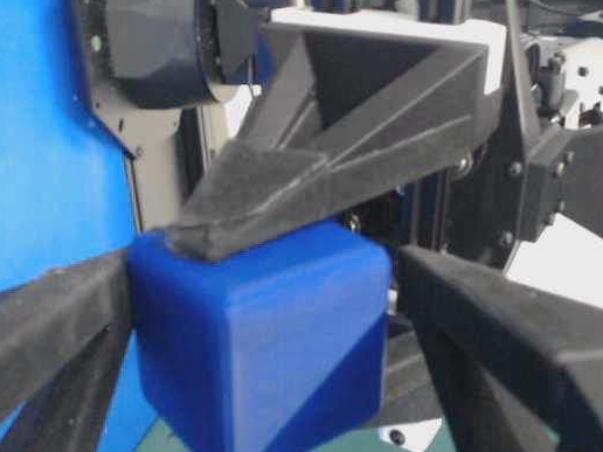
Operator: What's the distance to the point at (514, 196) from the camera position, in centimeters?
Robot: 22.4 centimeters
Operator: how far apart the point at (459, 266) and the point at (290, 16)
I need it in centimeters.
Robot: 9.7 centimeters
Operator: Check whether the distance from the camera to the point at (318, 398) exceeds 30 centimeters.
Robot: no
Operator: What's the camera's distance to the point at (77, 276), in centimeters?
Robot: 12.9 centimeters
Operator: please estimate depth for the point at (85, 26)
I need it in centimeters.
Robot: 53.4 centimeters
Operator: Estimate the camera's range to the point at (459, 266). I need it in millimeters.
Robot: 136 millimeters
